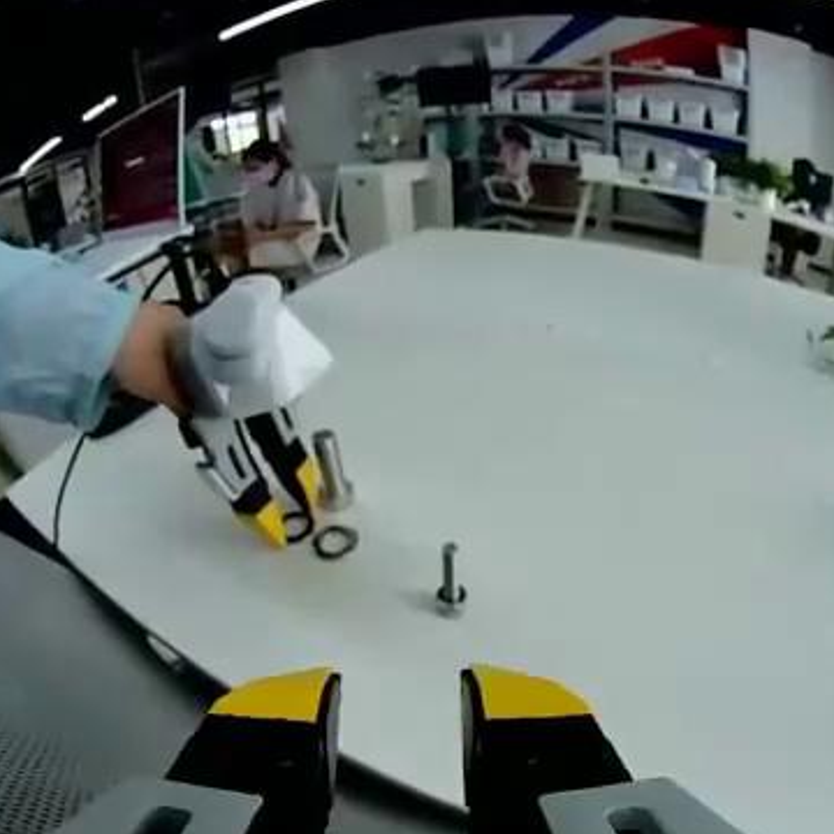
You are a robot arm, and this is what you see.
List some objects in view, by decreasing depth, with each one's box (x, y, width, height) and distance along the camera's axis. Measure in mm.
white office chair: [480, 174, 55, 58], 4379 mm
white storage bin: [544, 90, 31, 24], 4204 mm
white storage bin: [621, 144, 30, 32], 4065 mm
white storage bin: [616, 90, 28, 28], 3762 mm
white storage bin: [676, 100, 33, 30], 3380 mm
white storage bin: [711, 107, 30, 27], 3152 mm
metal cylinder: [313, 429, 41, 83], 402 mm
metal ring: [313, 524, 46, 37], 377 mm
metal bolt: [436, 542, 30, 74], 303 mm

